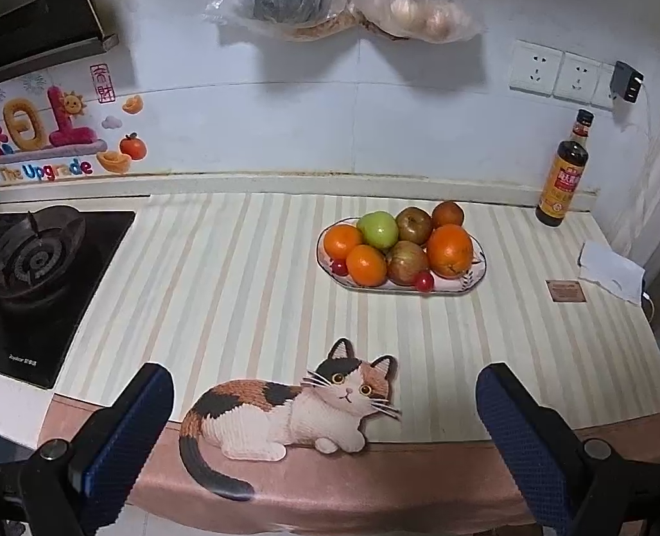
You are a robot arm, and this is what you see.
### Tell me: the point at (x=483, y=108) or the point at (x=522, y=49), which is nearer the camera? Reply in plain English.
Between the point at (x=522, y=49) and the point at (x=483, y=108), the nearer to the camera turns out to be the point at (x=522, y=49).

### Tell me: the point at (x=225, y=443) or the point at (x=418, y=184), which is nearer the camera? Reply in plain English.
Between the point at (x=418, y=184) and the point at (x=225, y=443), the nearer to the camera turns out to be the point at (x=225, y=443).

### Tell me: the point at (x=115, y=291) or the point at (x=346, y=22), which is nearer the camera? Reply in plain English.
Between the point at (x=346, y=22) and the point at (x=115, y=291), the nearer to the camera turns out to be the point at (x=346, y=22).

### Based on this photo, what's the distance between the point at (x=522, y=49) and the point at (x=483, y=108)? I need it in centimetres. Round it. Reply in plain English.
The 3D distance between the point at (x=522, y=49) and the point at (x=483, y=108) comes to 13 cm.

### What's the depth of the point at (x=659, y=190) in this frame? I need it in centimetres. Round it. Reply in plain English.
The distance from the camera to the point at (x=659, y=190) is 54 cm.

